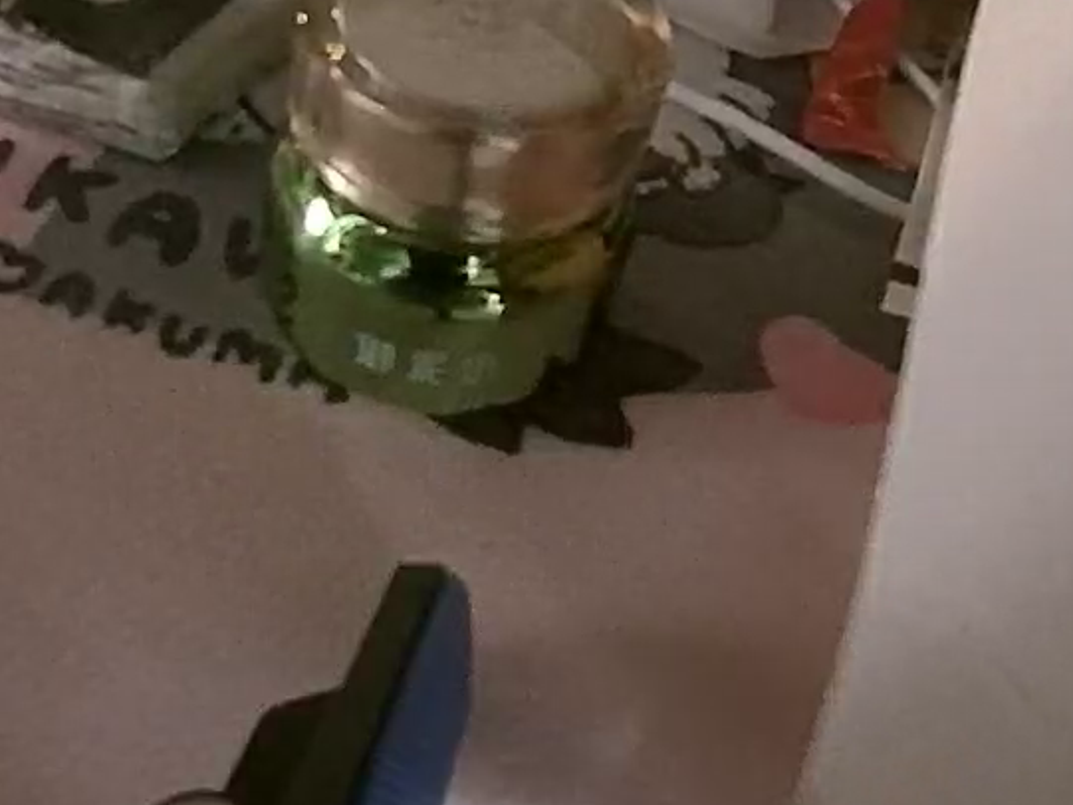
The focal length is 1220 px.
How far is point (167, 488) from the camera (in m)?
0.134
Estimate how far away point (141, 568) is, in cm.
12.6
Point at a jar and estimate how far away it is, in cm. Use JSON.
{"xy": [475, 94], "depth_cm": 12.8}
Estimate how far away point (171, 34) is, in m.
0.162
